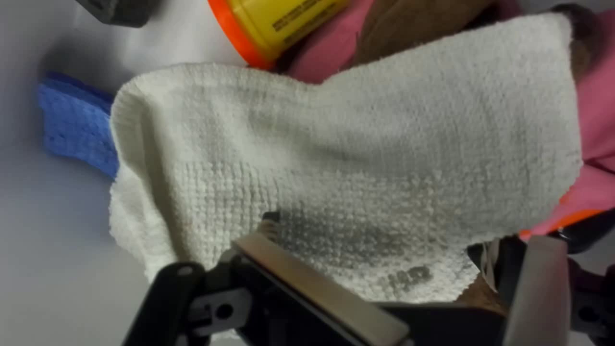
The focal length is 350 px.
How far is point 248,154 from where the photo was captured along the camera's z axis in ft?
0.503

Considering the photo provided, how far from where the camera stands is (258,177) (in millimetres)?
155

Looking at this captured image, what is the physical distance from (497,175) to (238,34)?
0.392 ft

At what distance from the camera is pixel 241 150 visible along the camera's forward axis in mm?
154

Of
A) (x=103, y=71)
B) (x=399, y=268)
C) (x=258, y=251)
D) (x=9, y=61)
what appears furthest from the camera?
(x=103, y=71)

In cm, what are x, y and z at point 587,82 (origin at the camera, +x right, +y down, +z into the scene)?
(12.7, -4.2, 16.0)

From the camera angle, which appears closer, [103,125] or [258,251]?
[258,251]

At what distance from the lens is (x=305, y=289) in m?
0.088

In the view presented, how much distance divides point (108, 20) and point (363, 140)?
14.4 cm

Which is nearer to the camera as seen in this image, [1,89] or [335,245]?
[335,245]

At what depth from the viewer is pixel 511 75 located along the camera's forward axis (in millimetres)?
123

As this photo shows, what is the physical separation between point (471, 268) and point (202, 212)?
12.2cm

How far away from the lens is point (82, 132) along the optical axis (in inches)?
8.75

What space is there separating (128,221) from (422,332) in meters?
0.151

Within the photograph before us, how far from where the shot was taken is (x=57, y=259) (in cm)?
21.2

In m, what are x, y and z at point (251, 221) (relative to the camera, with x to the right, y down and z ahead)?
(-0.026, 0.021, 0.157)

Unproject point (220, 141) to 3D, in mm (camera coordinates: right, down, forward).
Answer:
(-39, -15, 156)

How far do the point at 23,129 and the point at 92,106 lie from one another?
66 millimetres

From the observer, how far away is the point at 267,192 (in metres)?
0.155

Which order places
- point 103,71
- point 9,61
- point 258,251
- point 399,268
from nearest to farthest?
point 258,251, point 399,268, point 9,61, point 103,71

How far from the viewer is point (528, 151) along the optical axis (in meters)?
0.124

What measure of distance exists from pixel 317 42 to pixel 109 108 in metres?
0.129

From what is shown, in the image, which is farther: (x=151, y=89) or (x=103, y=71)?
(x=103, y=71)
